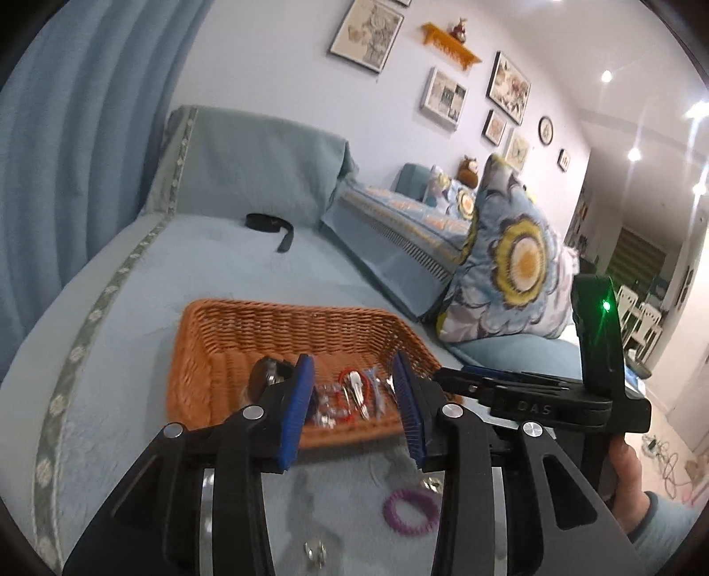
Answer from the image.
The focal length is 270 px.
> Which one is more in the foreground, the point at <558, 221> or the point at <416, 68>?
(A) the point at <558, 221> (B) the point at <416, 68>
(B)
> Which one is more in the foreground, the point at <500, 409> or the point at <523, 356>?
(A) the point at <523, 356> (B) the point at <500, 409>
(B)
> Which one is more in the foreground, the point at <496, 299> or the point at <273, 221>?
(A) the point at <496, 299> (B) the point at <273, 221>
(A)
> Taking 40 cm as the threshold, is the point at <159, 177> beyond it from the camera?
(A) No (B) Yes
(B)
